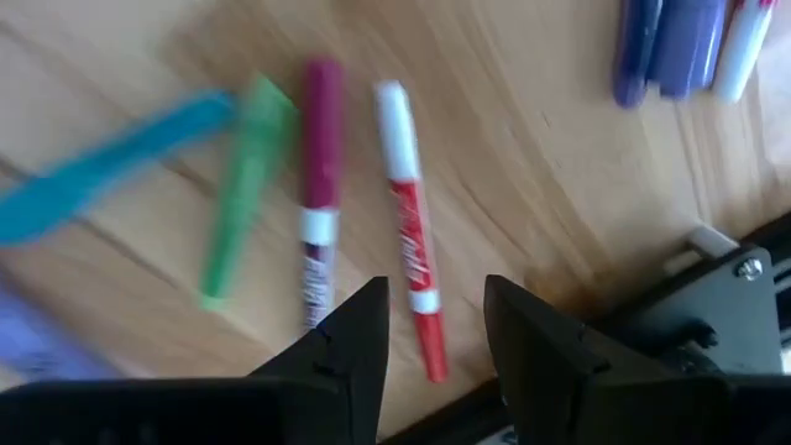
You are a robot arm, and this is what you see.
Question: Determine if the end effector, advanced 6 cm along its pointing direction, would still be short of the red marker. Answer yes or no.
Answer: no

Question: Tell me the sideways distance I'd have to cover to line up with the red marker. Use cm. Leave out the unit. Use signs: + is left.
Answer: 0.7

